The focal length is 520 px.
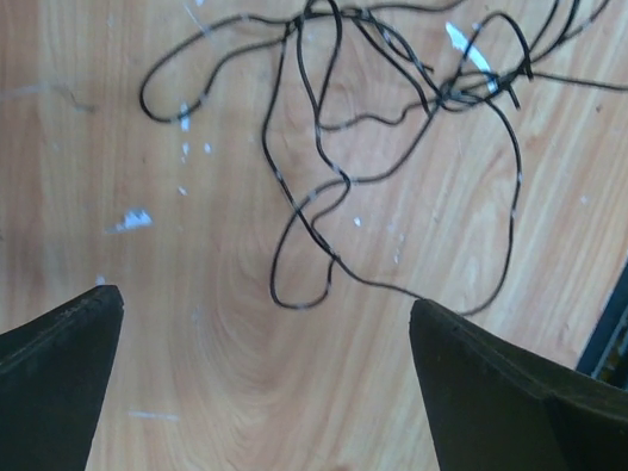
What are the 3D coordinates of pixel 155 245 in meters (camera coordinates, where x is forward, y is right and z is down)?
(0.190, -0.060, 0.004)

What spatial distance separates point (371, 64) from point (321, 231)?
0.07 m

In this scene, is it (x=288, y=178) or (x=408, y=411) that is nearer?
(x=288, y=178)

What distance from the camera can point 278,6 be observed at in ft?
0.55

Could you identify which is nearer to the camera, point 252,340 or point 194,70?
point 194,70

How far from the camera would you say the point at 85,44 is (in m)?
0.16

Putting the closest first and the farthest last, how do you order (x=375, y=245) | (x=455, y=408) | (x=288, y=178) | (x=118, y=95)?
(x=455, y=408), (x=118, y=95), (x=288, y=178), (x=375, y=245)

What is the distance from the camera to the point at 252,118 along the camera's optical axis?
7.12 inches

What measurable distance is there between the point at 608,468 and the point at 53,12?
0.17 m

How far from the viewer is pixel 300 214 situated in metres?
0.20

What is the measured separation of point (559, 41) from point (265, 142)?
117 mm

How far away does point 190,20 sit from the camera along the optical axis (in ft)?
0.53

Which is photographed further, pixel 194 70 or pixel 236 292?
pixel 236 292

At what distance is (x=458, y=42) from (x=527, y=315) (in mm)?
135

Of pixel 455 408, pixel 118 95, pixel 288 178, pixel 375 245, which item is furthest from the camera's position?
pixel 375 245

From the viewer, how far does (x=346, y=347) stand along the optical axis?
23.4 centimetres

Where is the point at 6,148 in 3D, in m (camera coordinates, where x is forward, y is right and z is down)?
(0.162, -0.102, -0.029)

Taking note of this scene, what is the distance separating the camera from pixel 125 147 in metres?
0.17

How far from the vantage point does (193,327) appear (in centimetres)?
20.9

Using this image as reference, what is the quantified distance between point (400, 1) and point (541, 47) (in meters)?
0.06

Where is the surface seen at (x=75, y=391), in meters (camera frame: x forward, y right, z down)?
(0.112, -0.054, 0.035)

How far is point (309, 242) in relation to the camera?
8.14 inches

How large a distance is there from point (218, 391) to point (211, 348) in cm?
2.4
